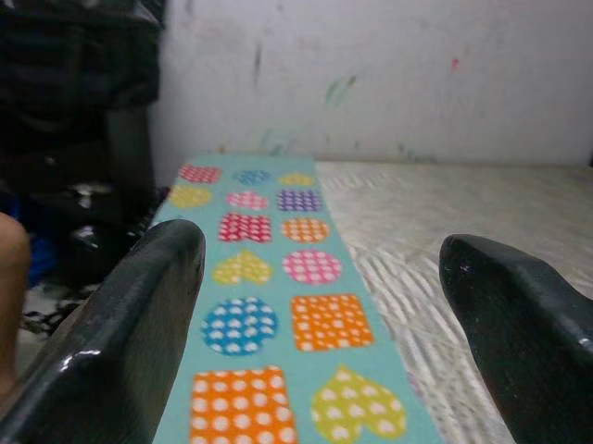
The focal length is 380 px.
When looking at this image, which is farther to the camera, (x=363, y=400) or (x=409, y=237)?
(x=409, y=237)

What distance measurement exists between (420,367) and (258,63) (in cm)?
115.2

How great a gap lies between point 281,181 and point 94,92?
23.15 inches

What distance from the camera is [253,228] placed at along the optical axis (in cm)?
97.4

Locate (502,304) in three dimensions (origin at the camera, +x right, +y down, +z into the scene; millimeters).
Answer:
(40, 17, 75)

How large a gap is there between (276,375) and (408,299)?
1.064 ft

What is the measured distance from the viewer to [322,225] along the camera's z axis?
1.02 metres

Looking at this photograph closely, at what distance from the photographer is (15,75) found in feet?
3.07

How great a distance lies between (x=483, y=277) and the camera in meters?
0.08

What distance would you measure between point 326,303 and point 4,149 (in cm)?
97.2

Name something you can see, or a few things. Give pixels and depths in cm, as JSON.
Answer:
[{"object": "patterned blanket", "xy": [277, 277], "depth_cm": 80.0}]

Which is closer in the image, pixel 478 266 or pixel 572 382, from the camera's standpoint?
pixel 572 382

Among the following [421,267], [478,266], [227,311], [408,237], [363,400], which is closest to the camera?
[478,266]

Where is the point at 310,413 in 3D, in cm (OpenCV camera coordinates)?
(1.3, 26.9, 52.5)

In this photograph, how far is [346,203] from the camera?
1.16m

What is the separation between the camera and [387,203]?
46.32 inches

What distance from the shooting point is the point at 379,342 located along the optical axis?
0.65 meters

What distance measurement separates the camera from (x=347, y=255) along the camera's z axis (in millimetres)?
895
